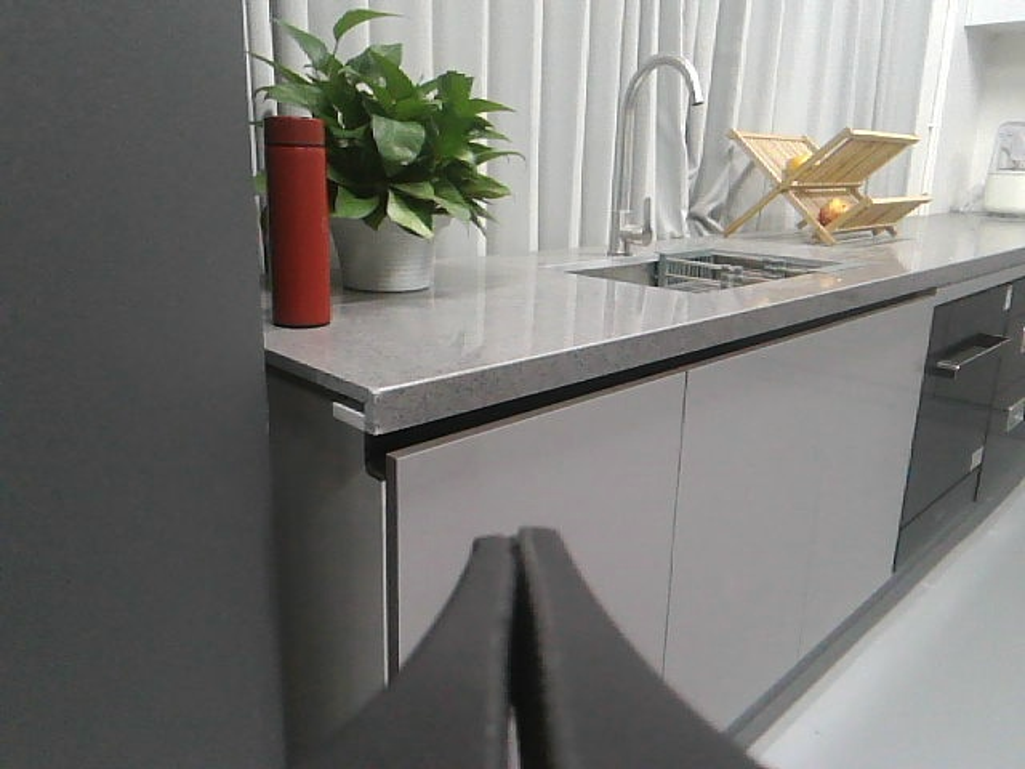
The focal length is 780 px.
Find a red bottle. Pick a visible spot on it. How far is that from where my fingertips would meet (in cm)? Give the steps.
Where the fingertips would meet: at (523, 580), depth ≈ 11.7 cm
Red bottle: at (300, 221), depth ≈ 92.9 cm
Forward = object depth − fingertip depth = 92.9 − 11.7 = 81.2 cm
Right of the fingertips ≈ -25.9 cm
Down from the fingertips ≈ -20.4 cm
Straight-line distance = √(forward² + right² + down²) = √(81.2² + (-25.9)² + (-20.4)²) = 87.6 cm
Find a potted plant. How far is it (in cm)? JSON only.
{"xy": [386, 161], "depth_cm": 109.2}
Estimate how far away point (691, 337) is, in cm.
104.4
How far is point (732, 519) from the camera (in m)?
1.234
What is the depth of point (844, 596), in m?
1.683
